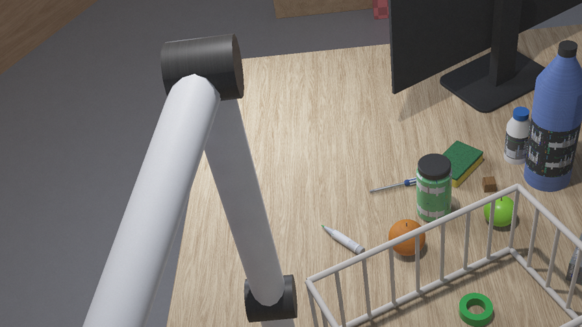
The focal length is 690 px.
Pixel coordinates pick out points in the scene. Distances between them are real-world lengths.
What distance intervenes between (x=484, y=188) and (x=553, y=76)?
27.1 cm

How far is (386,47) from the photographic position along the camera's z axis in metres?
1.777

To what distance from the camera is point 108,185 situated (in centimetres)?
258.7

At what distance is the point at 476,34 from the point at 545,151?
34.0 centimetres

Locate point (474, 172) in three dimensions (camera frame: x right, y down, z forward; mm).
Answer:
(376, 18, 1408)

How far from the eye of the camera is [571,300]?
1159 mm

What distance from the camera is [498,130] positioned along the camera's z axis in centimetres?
148.9

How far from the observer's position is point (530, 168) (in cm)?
133.5

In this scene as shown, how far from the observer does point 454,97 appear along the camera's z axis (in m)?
1.591

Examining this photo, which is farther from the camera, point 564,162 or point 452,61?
point 452,61

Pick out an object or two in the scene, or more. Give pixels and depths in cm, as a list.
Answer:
- jar (434, 187): 125.3 cm
- bottle (517, 136): 135.7 cm
- marker (345, 240): 130.1 cm
- monitor (462, 36): 146.9 cm

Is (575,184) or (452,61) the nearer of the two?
(575,184)

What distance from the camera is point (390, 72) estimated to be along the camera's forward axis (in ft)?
5.557

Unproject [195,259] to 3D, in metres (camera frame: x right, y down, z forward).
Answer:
(-0.185, 0.188, 1.336)

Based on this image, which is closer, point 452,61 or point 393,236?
point 393,236

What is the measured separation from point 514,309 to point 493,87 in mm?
604

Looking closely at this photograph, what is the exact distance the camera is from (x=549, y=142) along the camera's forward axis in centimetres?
126.0

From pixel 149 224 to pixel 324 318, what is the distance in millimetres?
507
